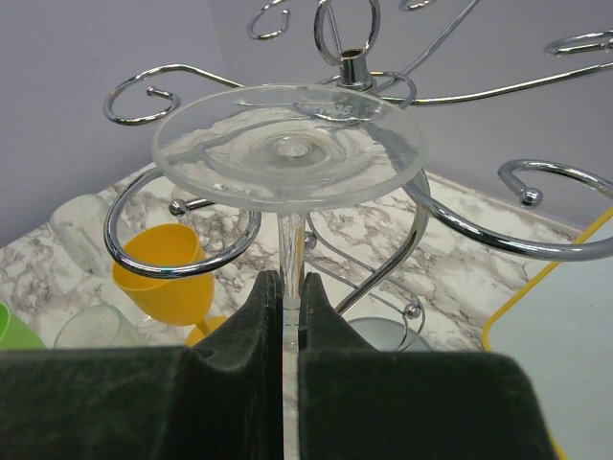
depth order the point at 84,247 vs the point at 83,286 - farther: point at 83,286
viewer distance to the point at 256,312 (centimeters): 10.0
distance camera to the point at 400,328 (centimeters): 41.8
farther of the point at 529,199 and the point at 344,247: point at 344,247
